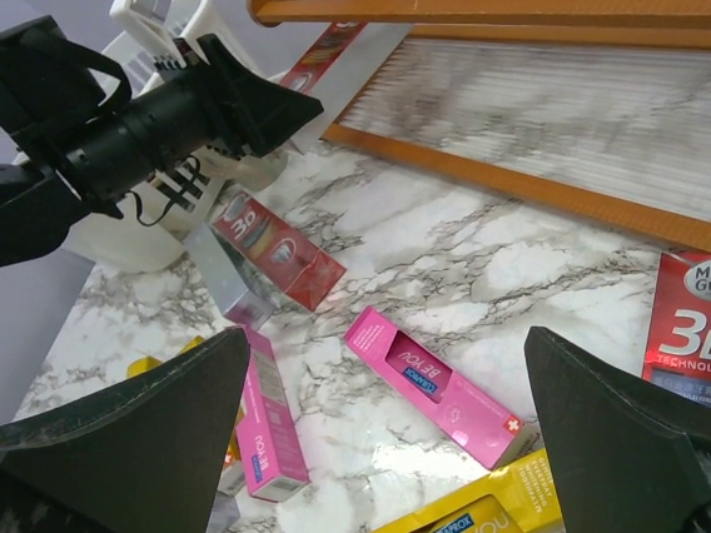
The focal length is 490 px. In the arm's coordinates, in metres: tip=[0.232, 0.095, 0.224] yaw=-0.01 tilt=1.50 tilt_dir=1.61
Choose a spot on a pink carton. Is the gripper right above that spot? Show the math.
Pink carton: pixel (493, 436)
Where the gripper would land: (564, 479)
Error right in the image ≈ -0.030 m
Error up in the image ≈ 0.023 m
Image right, in the arm's axes = (cos(yaw), sin(yaw)) = (cos(-0.01), sin(-0.01)) = (1.000, -0.010)
Image up, in the arm's axes = (-sin(yaw), cos(yaw)) = (0.010, 1.000)
Move = error right × image right + error up × image up = -0.030 × (1.000, -0.010) + 0.023 × (0.010, 1.000) = (-0.030, 0.023) m
New position = tip + move = (0.232, 0.095) + (-0.030, 0.023) = (0.202, 0.118) m
Distance to move = √((-0.030)² + 0.023²) = 0.038 m
Lined up (within 0.02 m)? 0.038 ≥ 0.02, so no
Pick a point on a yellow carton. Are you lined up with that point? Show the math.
Yellow carton: pixel (507, 507)
Where the gripper would land: (564, 479)
Error right in the image ≈ -0.027 m
Error up in the image ≈ -0.018 m
Image right, in the arm's axes = (cos(yaw), sin(yaw)) = (cos(-0.01), sin(-0.01)) = (1.000, -0.010)
Image up, in the arm's axes = (-sin(yaw), cos(yaw)) = (0.010, 1.000)
Move = error right × image right + error up × image up = -0.027 × (1.000, -0.010) + (-0.018) × (0.010, 1.000) = (-0.027, -0.018) m
New position = tip + move = (0.232, 0.095) + (-0.027, -0.018) = (0.205, 0.077) m
Distance to move = √((-0.027)² + (-0.018)²) = 0.032 m
Lined up (within 0.02 m)? 0.032 ≥ 0.02, so no
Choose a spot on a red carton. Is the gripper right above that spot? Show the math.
Red carton: pixel (705, 350)
Where the gripper would land: (564, 479)
Error right in the image ≈ 0.095 m
Error up in the image ≈ 0.048 m
Image right, in the arm's axes = (cos(yaw), sin(yaw)) = (cos(-0.01), sin(-0.01)) = (1.000, -0.010)
Image up, in the arm's axes = (-sin(yaw), cos(yaw)) = (0.010, 1.000)
Move = error right × image right + error up × image up = 0.095 × (1.000, -0.010) + 0.048 × (0.010, 1.000) = (0.095, 0.047) m
New position = tip + move = (0.232, 0.095) + (0.095, 0.047) = (0.327, 0.142) m
Distance to move = √(0.095² + 0.047²) = 0.106 m
Lined up (within 0.02 m)? 0.106 ≥ 0.02, so no
